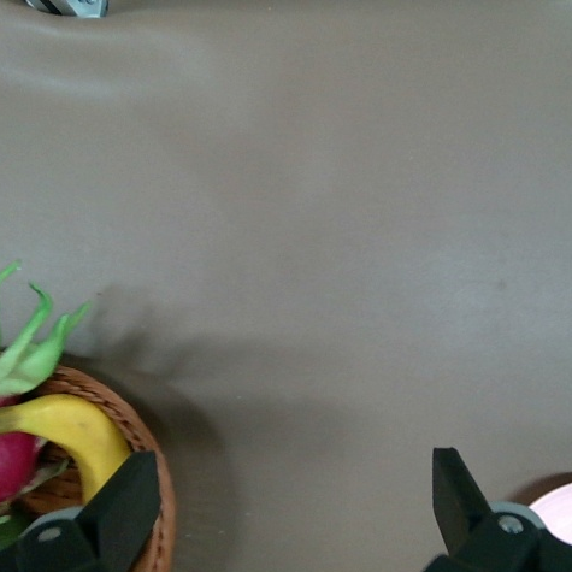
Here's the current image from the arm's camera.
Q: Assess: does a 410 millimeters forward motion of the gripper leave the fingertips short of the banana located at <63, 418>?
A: no
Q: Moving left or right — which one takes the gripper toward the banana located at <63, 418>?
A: left
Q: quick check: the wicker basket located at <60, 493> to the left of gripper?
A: yes
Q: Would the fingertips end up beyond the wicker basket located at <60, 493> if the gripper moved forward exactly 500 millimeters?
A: yes
